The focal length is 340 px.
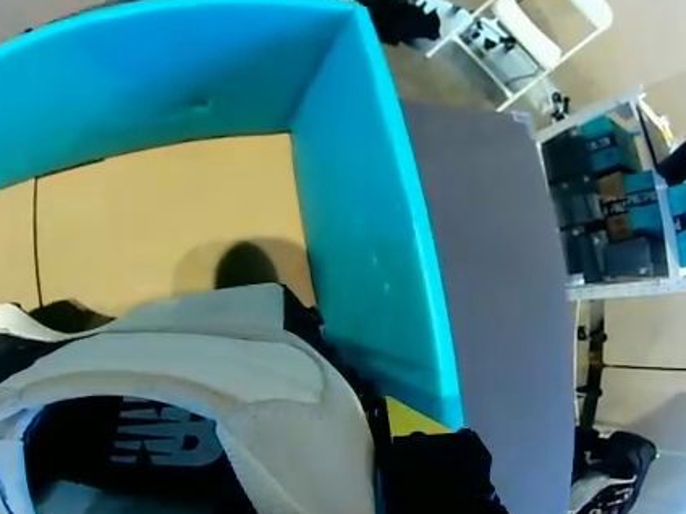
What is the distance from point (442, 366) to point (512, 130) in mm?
361

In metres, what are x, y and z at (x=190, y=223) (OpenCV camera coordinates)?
(-0.106, -0.024, 0.220)

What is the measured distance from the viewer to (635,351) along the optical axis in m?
1.222

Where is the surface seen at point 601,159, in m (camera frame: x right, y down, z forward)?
(1.063, -0.428, 1.079)

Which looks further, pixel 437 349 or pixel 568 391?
pixel 568 391

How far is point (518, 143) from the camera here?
0.367m

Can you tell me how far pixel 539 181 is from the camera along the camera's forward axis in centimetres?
37.1

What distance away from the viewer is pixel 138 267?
203mm

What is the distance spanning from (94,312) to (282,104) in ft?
0.629

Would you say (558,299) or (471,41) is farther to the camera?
(471,41)

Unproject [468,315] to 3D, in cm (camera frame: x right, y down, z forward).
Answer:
(11.8, 5.5, 30.4)

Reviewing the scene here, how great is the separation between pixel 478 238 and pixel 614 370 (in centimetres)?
177.1

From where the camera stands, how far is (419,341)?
129 millimetres

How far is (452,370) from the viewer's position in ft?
0.397

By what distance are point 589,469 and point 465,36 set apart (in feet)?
7.213

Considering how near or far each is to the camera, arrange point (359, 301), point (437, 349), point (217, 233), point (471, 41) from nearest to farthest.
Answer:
point (437, 349), point (359, 301), point (217, 233), point (471, 41)

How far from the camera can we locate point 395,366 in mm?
150

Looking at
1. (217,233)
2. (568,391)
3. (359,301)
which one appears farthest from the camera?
(568,391)

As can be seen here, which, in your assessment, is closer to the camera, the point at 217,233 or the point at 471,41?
the point at 217,233

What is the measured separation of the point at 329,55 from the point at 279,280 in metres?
0.151

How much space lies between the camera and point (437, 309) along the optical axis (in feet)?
0.399

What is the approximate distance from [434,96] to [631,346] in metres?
1.601

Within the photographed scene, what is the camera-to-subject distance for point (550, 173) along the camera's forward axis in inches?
52.63
